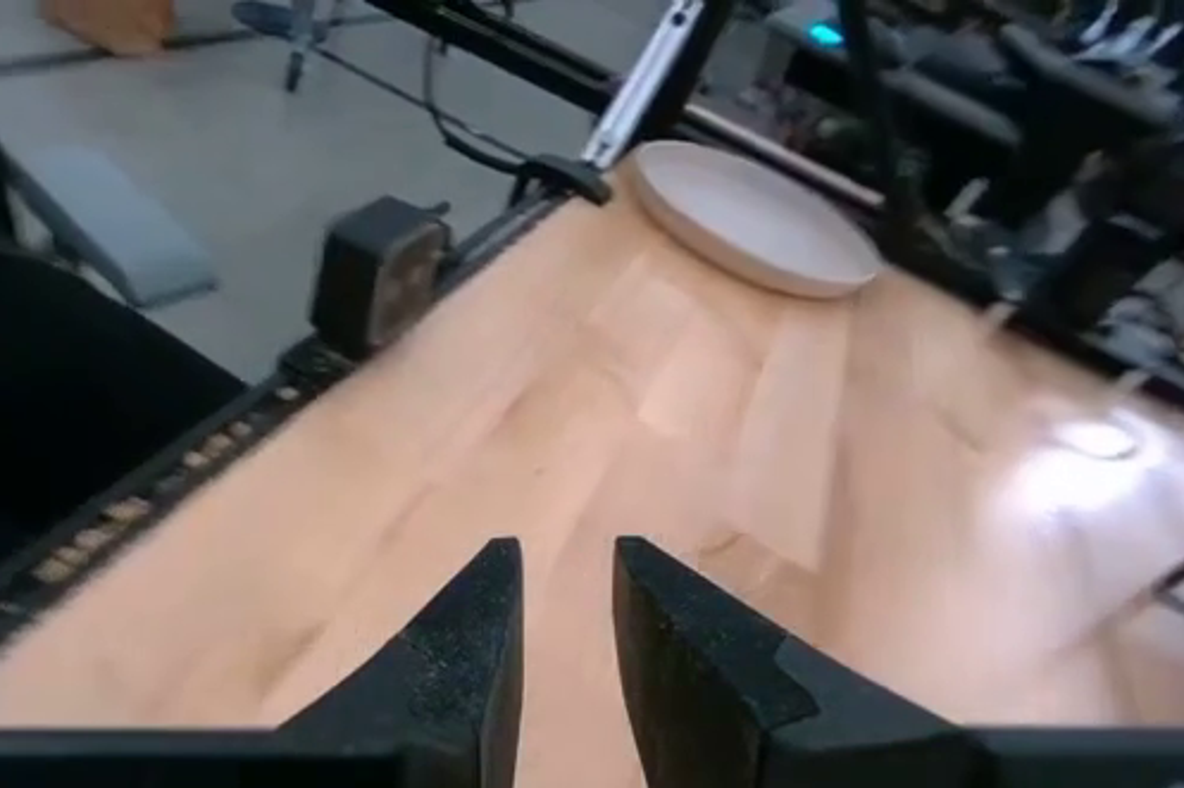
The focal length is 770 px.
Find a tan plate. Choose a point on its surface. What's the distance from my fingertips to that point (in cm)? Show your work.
Where the fingertips would meet: at (577, 565), depth: about 10.9 cm
Tan plate: at (753, 222), depth: about 55.2 cm
Forward = object depth - fingertip depth = 55.2 - 10.9 = 44.3 cm
Right of the fingertips: about 17.0 cm
Down from the fingertips: about -17.1 cm
Total distance = sqrt(forward^2 + right^2 + down^2) = sqrt(44.3^2 + 17.0^2 + (-17.1)^2) = 50.4 cm
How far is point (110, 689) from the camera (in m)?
0.182
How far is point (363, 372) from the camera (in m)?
0.298
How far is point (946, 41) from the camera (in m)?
1.031
